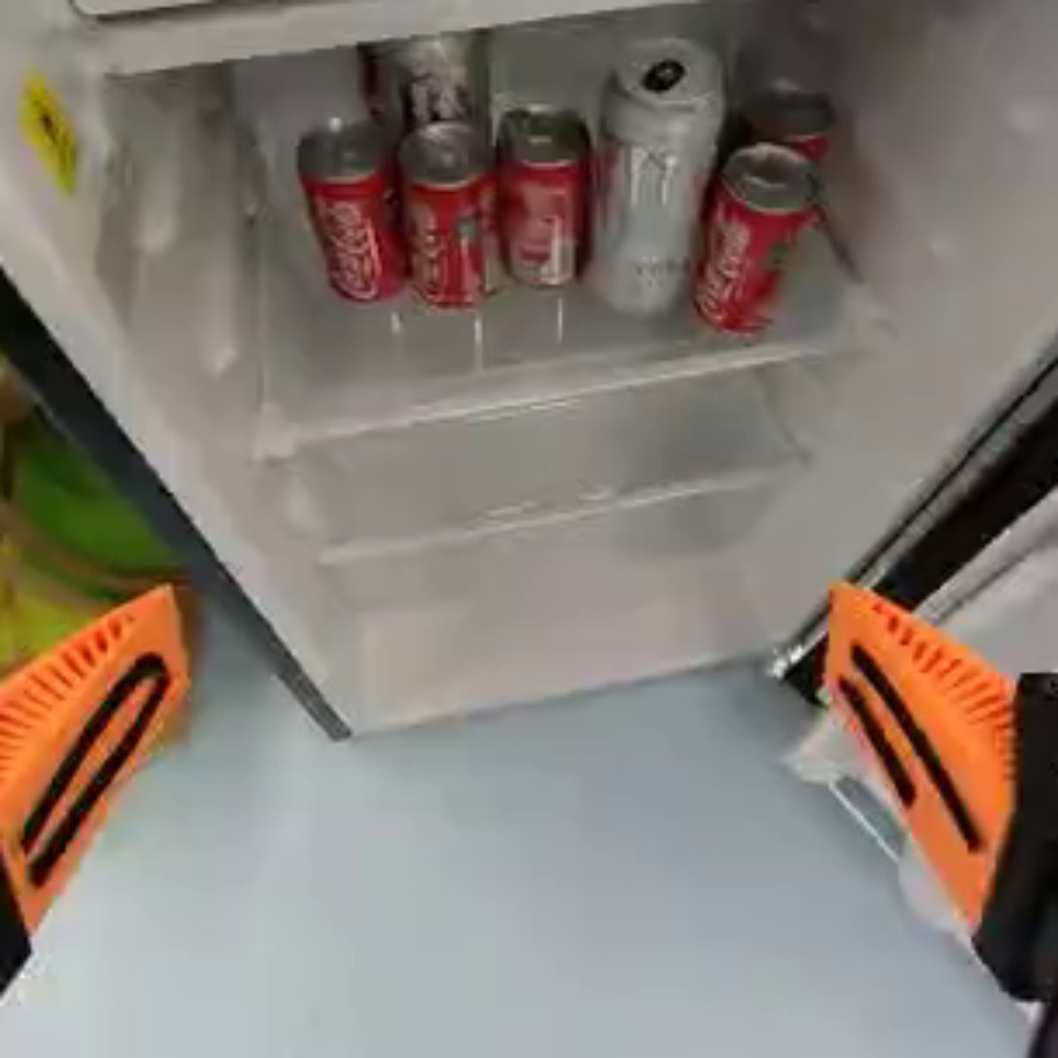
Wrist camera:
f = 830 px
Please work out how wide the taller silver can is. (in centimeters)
Approximately 6.2 cm.

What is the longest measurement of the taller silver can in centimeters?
Approximately 15.8 cm.

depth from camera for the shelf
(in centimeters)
Approximately 49.2 cm.

